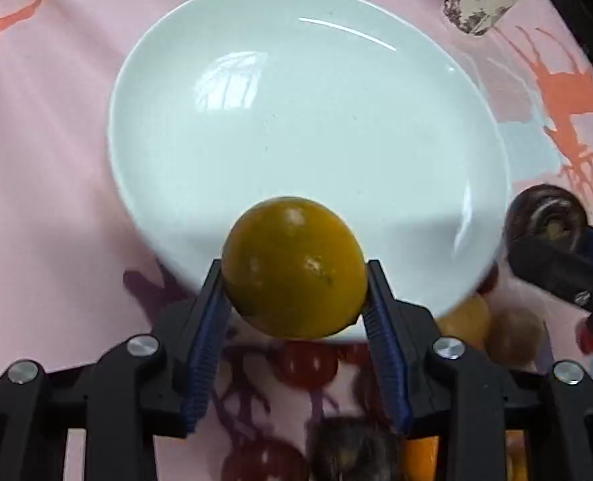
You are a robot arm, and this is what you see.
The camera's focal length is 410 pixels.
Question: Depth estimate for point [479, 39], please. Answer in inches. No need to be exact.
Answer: 14

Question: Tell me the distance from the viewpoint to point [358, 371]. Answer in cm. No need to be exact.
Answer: 22

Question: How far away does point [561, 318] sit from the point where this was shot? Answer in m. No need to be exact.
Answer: 0.27

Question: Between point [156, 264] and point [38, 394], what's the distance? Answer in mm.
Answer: 150

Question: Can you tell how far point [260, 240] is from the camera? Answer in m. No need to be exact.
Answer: 0.10

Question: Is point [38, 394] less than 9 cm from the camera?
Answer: Yep.

